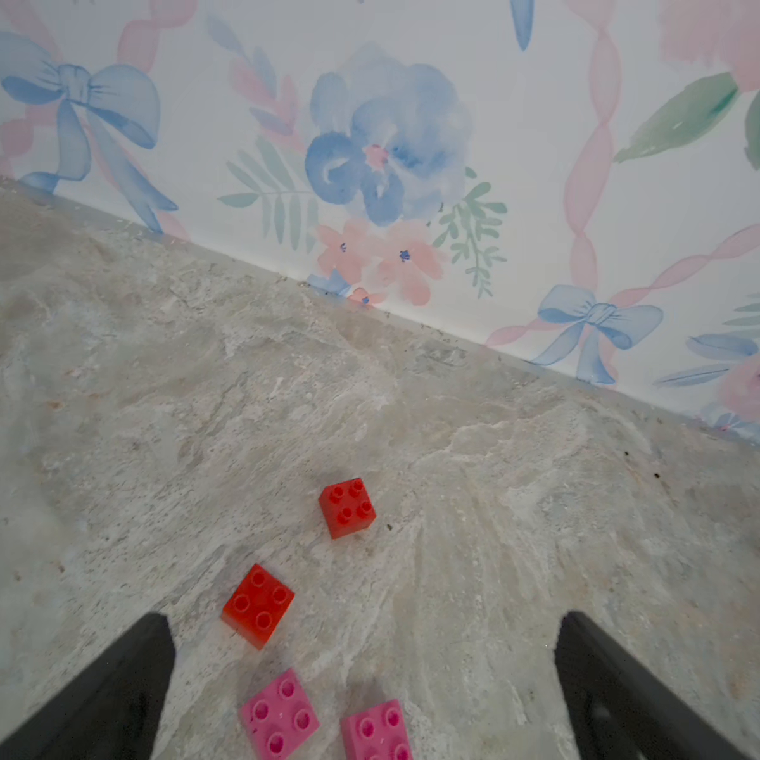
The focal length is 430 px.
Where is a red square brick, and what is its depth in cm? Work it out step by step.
Position in the image: (256, 605)
Edge pixels: (235, 590), (278, 620)
Size in the image = √((278 - 235)² + (620 - 590)²) = 52 px
Real size ≈ 3.1 cm
Distance = focal length × real size / size in the image = 430 × 3.1 / 52 = 25.6 cm
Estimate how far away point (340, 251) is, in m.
0.464
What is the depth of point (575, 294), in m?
0.478
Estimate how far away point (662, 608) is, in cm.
37.1
